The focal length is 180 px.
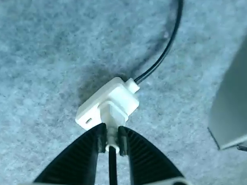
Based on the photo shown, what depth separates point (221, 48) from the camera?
0.15 meters

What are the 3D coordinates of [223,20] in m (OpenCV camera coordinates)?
(0.077, -0.056, 0.141)

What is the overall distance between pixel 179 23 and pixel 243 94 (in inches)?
3.72

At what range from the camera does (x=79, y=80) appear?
155mm

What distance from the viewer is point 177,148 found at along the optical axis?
19.6 cm

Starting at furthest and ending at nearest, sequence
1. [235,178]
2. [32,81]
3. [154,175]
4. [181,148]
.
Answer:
[235,178]
[181,148]
[32,81]
[154,175]

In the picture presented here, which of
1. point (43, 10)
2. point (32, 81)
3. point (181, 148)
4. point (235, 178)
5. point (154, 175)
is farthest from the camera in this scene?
point (235, 178)

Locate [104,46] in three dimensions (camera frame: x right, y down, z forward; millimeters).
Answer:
(-15, -36, 144)

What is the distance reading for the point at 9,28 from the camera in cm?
13.3

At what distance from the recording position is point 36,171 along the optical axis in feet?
0.65

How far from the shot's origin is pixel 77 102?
0.16 metres

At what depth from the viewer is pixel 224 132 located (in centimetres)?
19.1

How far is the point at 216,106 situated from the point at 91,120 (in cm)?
11.9

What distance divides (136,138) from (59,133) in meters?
0.10

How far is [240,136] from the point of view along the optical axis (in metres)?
0.19

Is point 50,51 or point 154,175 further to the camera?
point 50,51

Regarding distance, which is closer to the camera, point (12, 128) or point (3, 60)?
point (3, 60)

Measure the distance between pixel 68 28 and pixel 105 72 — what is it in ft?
0.14

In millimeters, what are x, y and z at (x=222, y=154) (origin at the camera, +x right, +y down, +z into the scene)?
(112, 70, 205)

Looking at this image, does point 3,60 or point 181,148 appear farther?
point 181,148

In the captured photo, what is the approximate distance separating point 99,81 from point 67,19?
5.3 centimetres

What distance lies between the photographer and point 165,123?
18.1 centimetres

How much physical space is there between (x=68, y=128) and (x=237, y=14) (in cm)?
17.3
